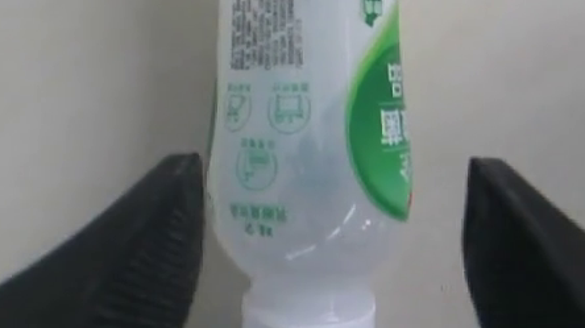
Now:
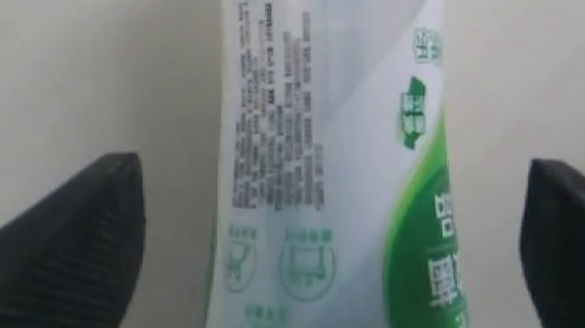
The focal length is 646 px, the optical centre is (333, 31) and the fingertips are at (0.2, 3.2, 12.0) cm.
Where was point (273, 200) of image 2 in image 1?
[263, 62]
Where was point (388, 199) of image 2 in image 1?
[351, 63]
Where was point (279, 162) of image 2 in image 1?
[268, 33]
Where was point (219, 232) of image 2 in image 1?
[219, 89]
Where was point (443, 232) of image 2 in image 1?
[393, 92]
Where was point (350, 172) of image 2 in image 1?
[323, 41]
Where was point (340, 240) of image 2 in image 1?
[314, 90]
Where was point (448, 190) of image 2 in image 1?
[399, 62]
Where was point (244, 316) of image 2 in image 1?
[241, 147]
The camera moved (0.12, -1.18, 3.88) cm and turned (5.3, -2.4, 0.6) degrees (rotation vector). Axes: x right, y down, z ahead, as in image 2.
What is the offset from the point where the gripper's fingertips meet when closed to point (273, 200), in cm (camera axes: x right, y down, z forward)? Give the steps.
Match in image 1: (263, 62)
Lens distortion: small
With the camera's turn undone = (263, 62) rotated by (-5.3, 2.4, -0.6) degrees = (290, 123)
Parallax in y = 123 - 200 = -77 px
Pixels from centre = 123 - 31 = 92 px
Depth = (focal length × move down - pixels from centre × move ahead) / parallax = (646 × (-1.18) - 92 × 3.88) / (-77) = (-762.28 - 356.96) / (-77) = -1119.24 / (-77) = 14.5 cm
Right of the camera = (x - centre x) × depth / focal length = (273 - 333) × 14.5 / 646 = -1.3 cm
Down from the camera = (y - centre y) × depth / focal length = (200 - 31) × 14.5 / 646 = 3.8 cm
From the fingertips = (right, down, depth) - fingertips = (-1.3, 3.8, 14.5) - (0.2, 3.2, 12.0) = (-1.5, 0.6, 2.5) cm
Between the fingers? no
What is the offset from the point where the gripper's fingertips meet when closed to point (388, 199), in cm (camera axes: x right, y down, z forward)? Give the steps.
Match in image 1: (351, 63)
Lens distortion: small
With the camera's turn undone = (351, 63) rotated by (-5.3, 2.4, -0.6) degrees = (379, 123)
Parallax in y = 123 - 199 = -76 px
Pixels from centre = 123 - 31 = 92 px
Depth = (focal length × move down - pixels from centre × move ahead) / parallax = (646 × (-1.18) - 92 × 3.88) / (-76) = (-762.28 - 356.96) / (-76) = -1119.24 / (-76) = 14.7 cm
Right of the camera = (x - centre x) × depth / focal length = (388 - 333) × 14.7 / 646 = 1.3 cm
Down from the camera = (y - centre y) × depth / focal length = (199 - 31) × 14.7 / 646 = 3.8 cm
From the fingertips = (right, down, depth) - fingertips = (1.3, 3.8, 14.7) - (0.2, 3.2, 12.0) = (1.1, 0.6, 2.7) cm
Between the fingers? no
